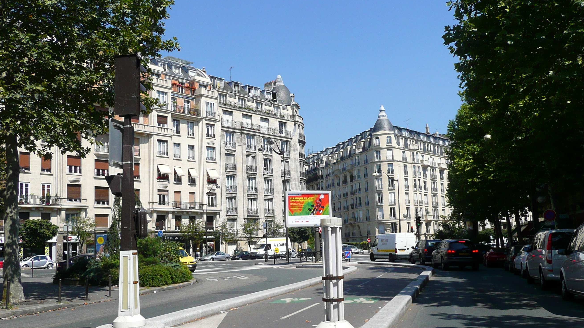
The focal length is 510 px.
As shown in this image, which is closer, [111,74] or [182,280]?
[111,74]

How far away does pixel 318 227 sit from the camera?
43448mm

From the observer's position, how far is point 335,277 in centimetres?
644

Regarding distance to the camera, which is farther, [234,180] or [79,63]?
[234,180]

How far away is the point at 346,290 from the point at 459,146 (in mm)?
25813

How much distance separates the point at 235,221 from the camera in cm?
7006

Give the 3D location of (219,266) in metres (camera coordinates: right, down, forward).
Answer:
(-6.25, 8.82, 43.48)

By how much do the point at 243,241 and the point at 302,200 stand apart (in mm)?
36275

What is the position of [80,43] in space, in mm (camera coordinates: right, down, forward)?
(-6368, -3628, 15426)

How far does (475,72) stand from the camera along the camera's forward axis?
1394 cm

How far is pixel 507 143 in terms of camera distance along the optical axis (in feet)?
63.6

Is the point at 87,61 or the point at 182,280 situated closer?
the point at 87,61

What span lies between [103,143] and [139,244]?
1355 inches

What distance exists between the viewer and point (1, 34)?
1503 centimetres

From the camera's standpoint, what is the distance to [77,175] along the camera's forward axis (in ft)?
178

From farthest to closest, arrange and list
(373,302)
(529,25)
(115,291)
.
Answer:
(115,291)
(373,302)
(529,25)

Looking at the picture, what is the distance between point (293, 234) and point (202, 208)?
1763 centimetres

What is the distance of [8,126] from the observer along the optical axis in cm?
1438

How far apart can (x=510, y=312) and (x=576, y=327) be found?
2.30m

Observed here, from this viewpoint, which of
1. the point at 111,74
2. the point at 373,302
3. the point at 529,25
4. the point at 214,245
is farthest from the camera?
the point at 214,245

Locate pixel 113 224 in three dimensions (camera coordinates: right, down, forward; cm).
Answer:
(-948, 322, 2700)

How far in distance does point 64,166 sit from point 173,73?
2129cm

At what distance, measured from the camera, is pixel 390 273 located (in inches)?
1047
